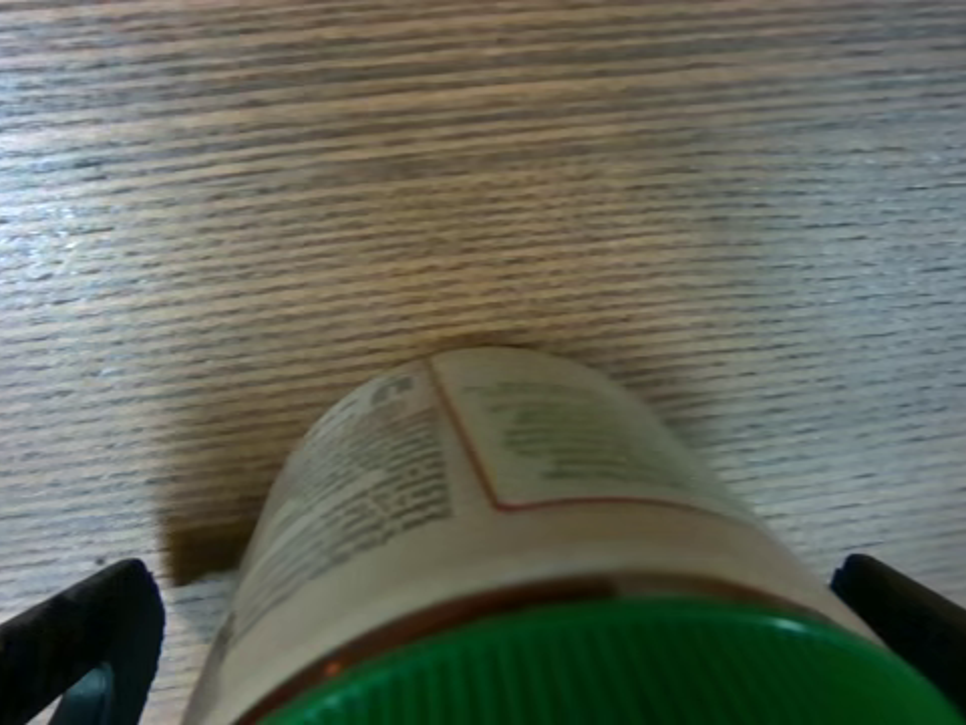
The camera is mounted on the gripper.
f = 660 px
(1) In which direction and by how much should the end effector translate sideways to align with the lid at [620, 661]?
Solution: 0.010 m right to line up with the lid at [620, 661].
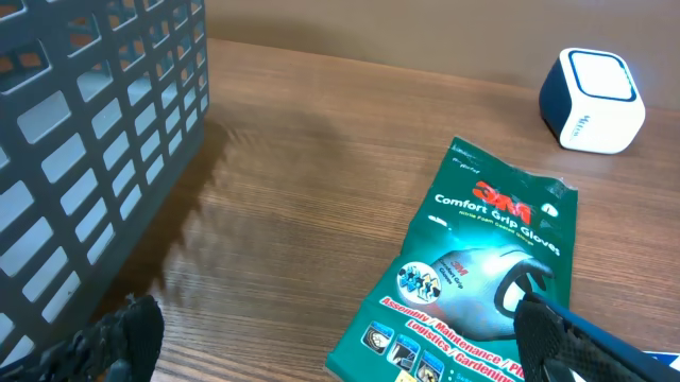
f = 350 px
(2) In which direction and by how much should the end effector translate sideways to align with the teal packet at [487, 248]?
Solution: 0.117 m right to line up with the teal packet at [487, 248].
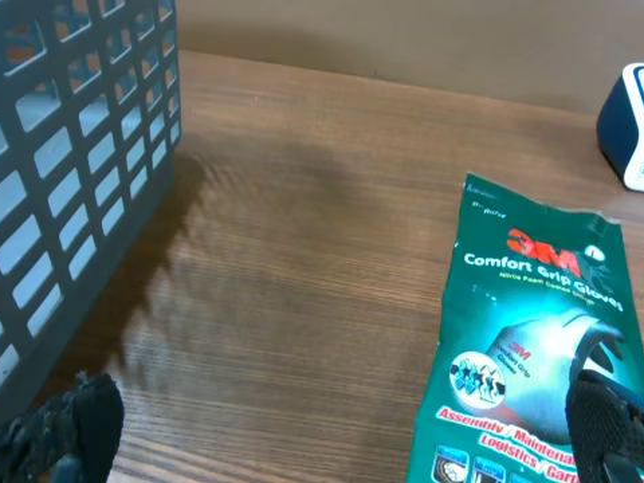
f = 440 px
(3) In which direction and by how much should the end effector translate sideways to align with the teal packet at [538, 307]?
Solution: 0.123 m right to line up with the teal packet at [538, 307].
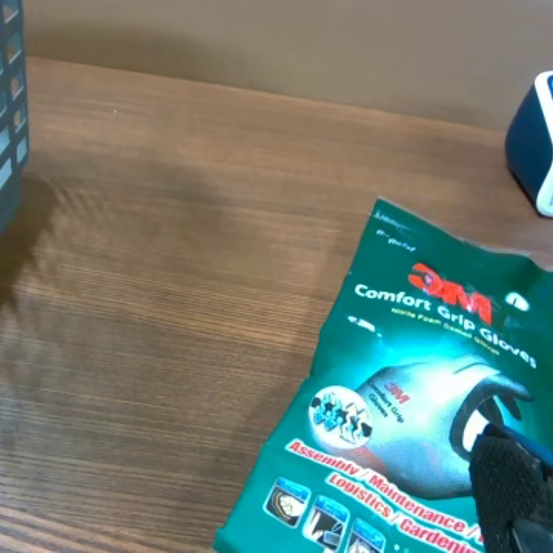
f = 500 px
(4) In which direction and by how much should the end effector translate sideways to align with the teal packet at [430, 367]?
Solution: 0.116 m right to line up with the teal packet at [430, 367].
